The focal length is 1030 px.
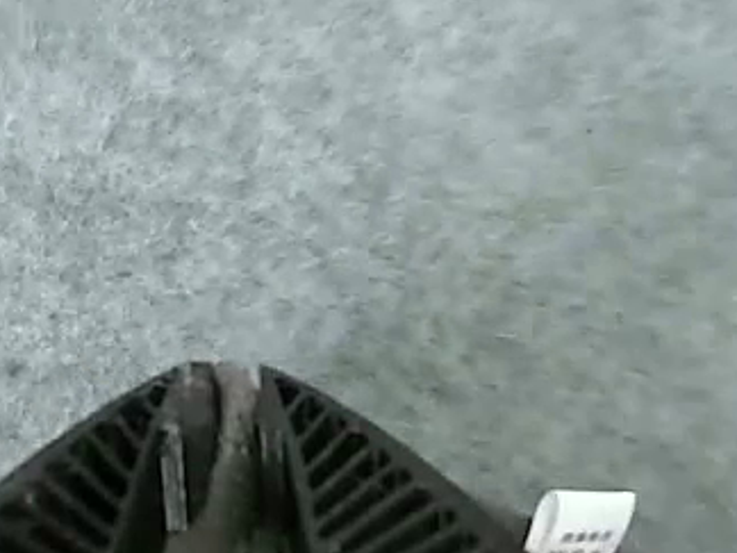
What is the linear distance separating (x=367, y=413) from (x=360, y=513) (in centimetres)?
13.3

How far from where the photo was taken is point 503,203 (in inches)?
9.54

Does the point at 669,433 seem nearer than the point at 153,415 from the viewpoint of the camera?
No

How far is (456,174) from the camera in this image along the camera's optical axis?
0.238 meters

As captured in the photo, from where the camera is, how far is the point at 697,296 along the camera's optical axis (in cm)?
25.9

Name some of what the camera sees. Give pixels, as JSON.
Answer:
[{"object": "small white tag", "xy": [576, 531]}]

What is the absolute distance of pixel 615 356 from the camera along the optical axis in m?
0.254

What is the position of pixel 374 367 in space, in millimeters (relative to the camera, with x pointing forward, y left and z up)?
(237, -1, -21)

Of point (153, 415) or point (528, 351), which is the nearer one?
point (153, 415)

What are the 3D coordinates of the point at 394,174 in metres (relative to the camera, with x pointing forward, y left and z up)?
(0.234, -0.006, 0.023)

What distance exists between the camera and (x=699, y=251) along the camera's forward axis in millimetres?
258

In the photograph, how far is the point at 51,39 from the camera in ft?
0.681

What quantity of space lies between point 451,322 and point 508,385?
0.021m

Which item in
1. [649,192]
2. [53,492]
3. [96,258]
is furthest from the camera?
[649,192]

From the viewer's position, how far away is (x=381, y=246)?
235mm

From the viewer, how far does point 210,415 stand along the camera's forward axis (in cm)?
12.8

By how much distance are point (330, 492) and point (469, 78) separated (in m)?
0.148

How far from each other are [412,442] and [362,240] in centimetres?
4.8
